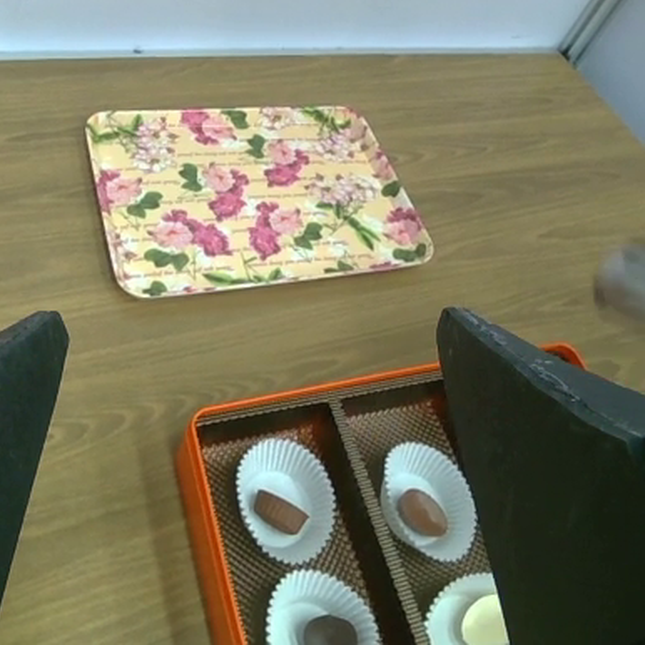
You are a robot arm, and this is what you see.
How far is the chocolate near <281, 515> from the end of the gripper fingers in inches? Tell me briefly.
12.4in, roughly.
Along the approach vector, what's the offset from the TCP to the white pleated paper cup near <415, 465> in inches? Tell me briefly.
Around 3.7in forward.
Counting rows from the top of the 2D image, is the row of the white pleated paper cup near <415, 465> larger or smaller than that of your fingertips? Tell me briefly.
The row number is larger for the white pleated paper cup near <415, 465>.
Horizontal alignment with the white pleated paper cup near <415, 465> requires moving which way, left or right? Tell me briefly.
right
